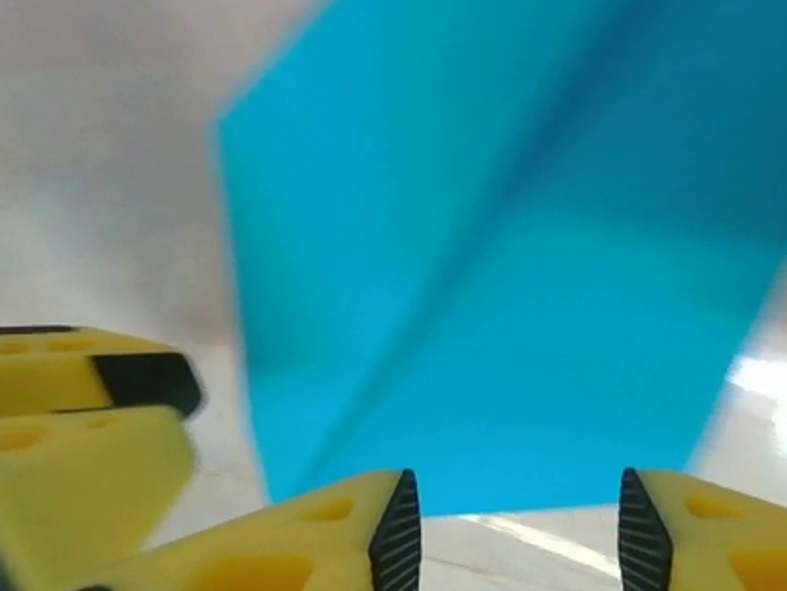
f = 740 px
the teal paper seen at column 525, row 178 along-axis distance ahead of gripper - 5.3 centimetres
